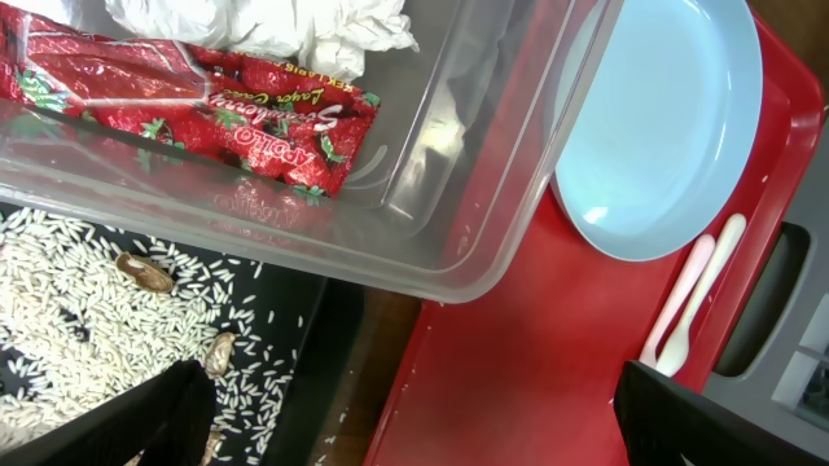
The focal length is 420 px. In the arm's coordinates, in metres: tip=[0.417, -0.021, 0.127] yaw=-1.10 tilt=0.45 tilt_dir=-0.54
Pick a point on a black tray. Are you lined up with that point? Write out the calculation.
Black tray: at (298, 376)
Spot straight below the gripper: (315, 245)
Error right in the picture ≈ -0.012 m
Error up in the picture ≈ -0.075 m
Picture right, in the arm's axes = (cos(yaw), sin(yaw)) = (cos(-1.10), sin(-1.10)) = (0.454, -0.891)
Picture up, in the arm's axes = (-sin(yaw), cos(yaw)) = (0.891, 0.454)
Move = error right * picture right + error up * picture up = -0.012 * (0.454, -0.891) + (-0.075) * (0.891, 0.454) = (-0.072, -0.023) m
New position = tip + move = (0.417, -0.021) + (-0.072, -0.023) = (0.345, -0.044) m
Length of the move = sqrt((-0.072)^2 + (-0.023)^2) = 0.076 m
Lined up (within 0.02 m)? 0.076 >= 0.02, so no
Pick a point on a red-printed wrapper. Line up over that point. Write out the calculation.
Red-printed wrapper: at (194, 110)
Spot straight below the gripper: (315, 245)
Error right in the picture ≈ -0.048 m
Error up in the picture ≈ 0.065 m
Picture right, in the arm's axes = (cos(yaw), sin(yaw)) = (cos(-1.10), sin(-1.10)) = (0.454, -0.891)
Picture up, in the arm's axes = (-sin(yaw), cos(yaw)) = (0.891, 0.454)
Move = error right * picture right + error up * picture up = -0.048 * (0.454, -0.891) + 0.065 * (0.891, 0.454) = (0.036, 0.072) m
New position = tip + move = (0.417, -0.021) + (0.036, 0.072) = (0.453, 0.051) m
Length of the move = sqrt(0.036^2 + 0.072^2) = 0.080 m
Lined up to begin with (within 0.02 m)? 0.080 >= 0.02, so no
